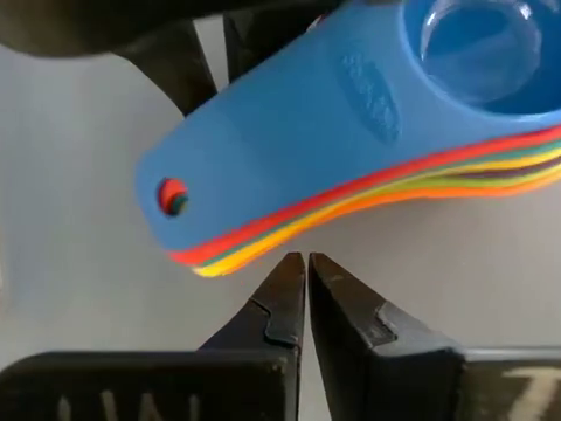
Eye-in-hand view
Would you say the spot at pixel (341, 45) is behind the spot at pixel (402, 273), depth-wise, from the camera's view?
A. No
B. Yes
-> A.
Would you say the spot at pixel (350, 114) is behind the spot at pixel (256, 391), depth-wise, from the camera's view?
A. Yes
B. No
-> A.
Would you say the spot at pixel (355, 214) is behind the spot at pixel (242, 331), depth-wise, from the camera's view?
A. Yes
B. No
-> A.
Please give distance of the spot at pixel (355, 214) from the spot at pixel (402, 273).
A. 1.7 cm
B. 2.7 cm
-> B.
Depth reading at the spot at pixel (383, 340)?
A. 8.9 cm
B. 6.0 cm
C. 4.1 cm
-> B.
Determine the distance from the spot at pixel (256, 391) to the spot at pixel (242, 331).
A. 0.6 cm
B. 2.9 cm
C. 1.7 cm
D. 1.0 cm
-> B.
